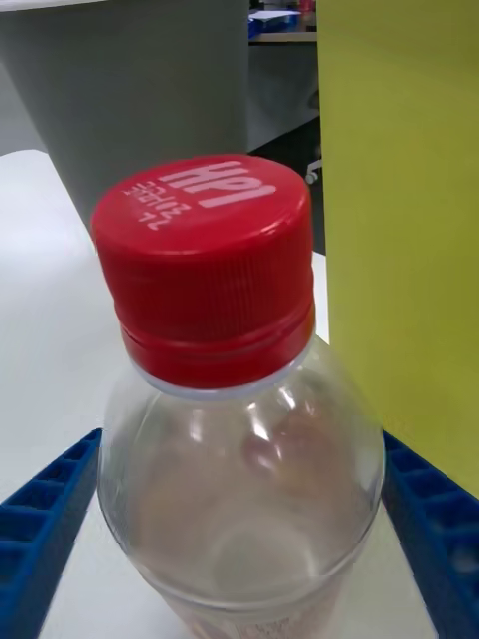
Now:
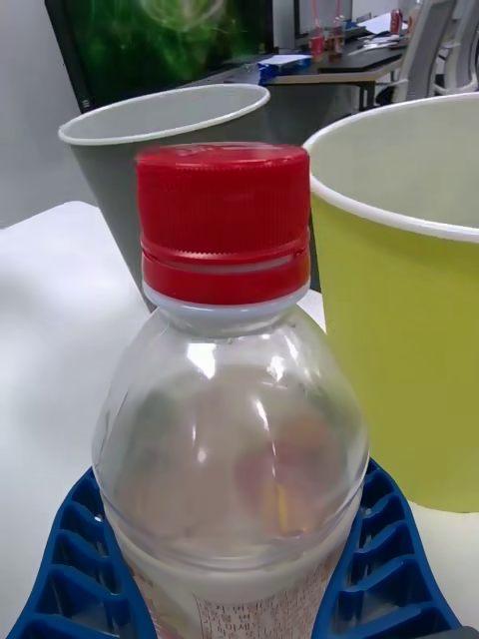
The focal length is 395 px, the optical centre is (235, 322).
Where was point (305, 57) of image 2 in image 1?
[293, 13]
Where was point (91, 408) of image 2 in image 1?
[23, 380]
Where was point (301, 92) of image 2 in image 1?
[287, 57]
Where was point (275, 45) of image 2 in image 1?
[261, 1]
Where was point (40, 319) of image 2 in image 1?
out of view
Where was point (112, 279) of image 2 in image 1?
[64, 230]
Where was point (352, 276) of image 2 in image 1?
[393, 152]
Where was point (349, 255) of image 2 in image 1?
[393, 108]
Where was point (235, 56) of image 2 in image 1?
hidden
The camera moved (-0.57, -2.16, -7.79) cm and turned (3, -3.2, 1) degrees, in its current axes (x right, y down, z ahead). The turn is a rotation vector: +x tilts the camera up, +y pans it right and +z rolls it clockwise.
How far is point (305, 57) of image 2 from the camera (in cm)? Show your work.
Match in image 1: (293, 13)
Lens distortion: too large to triangulate
Depth ≈ 190.1 cm
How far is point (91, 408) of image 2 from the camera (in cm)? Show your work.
Match in image 1: (23, 380)
Lens distortion: small
With the camera's turn undone = (23, 380) rotated by (-3, 3.2, -1) degrees = (50, 403)
Disparity in x = 50 − 91 = -41 px
Pixels from centre = 50 − 235 = -185 px
Depth = (focal length × move right − pixels from centre × move ahead) ÷ disparity = (395 × (-0.57) − (-185) × (-7.79)) ÷ (-41) = (-225.15 − 1441.15) ÷ (-41) = -1666.3 ÷ (-41) = 40.6 cm
